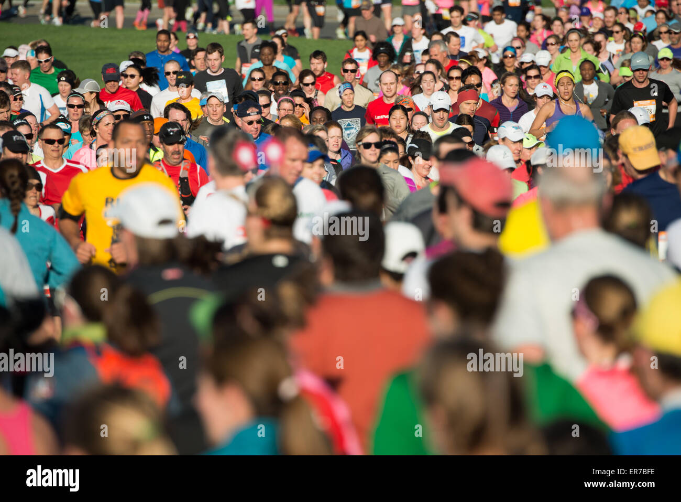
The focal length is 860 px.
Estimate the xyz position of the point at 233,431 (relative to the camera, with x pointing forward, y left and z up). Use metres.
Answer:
(2.42, 0.30, -0.51)

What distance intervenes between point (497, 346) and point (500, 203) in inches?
53.8

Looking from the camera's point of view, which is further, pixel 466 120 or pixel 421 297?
pixel 466 120

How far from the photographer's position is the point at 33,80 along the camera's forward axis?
13367 millimetres

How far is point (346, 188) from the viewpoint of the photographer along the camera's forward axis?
15.8 feet

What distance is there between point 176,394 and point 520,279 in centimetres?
140

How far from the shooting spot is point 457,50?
47.2 ft

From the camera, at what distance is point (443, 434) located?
2229mm

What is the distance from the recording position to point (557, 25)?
16766 mm

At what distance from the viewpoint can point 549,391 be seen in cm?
257

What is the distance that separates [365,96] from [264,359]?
1020 cm

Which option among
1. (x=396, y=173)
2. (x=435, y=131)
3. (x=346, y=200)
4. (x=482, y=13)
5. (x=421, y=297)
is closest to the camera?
(x=421, y=297)

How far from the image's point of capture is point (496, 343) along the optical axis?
101 inches

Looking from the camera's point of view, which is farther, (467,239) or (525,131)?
(525,131)

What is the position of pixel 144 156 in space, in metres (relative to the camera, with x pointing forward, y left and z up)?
(5.96, 1.36, 0.65)

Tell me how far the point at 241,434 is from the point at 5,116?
27.3 ft

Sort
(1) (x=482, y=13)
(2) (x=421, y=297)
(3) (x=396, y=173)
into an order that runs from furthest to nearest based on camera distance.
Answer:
(1) (x=482, y=13) > (3) (x=396, y=173) > (2) (x=421, y=297)

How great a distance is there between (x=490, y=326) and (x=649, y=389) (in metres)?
0.59

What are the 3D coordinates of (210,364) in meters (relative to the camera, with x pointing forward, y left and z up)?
(2.47, 0.37, -0.33)

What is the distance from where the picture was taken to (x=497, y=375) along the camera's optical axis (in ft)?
7.29

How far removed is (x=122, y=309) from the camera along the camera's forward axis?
3252 mm

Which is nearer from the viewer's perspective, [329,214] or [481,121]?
[329,214]

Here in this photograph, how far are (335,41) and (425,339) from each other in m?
18.5
